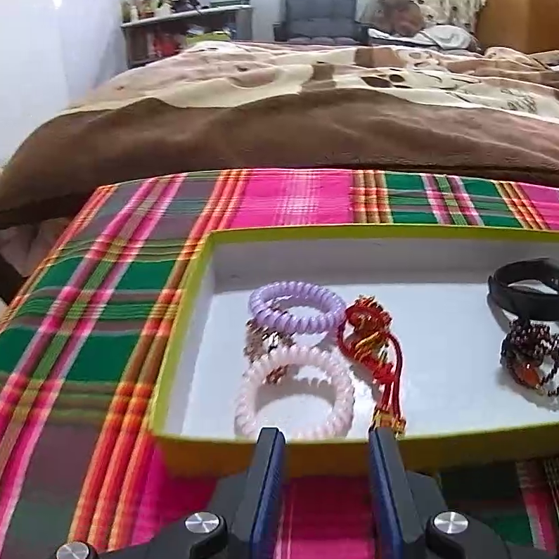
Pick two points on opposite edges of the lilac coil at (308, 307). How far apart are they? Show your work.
True span ≈ 5.4 cm
Opposite edges: (249, 307), (346, 307)
Span in pixels = 346 − 249 = 97 px
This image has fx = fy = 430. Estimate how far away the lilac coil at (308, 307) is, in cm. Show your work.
Distance from the camera = focal length × true span ÷ span in pixels = 430 × 5.4 ÷ 97 = 23.9 cm
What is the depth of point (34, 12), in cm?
112.8
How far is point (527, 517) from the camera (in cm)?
15.9
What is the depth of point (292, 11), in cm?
214.6
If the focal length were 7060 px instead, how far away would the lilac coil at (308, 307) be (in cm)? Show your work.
Distance from the camera = focal length × true span ÷ span in pixels = 7060 × 5.4 ÷ 97 = 393.0 cm
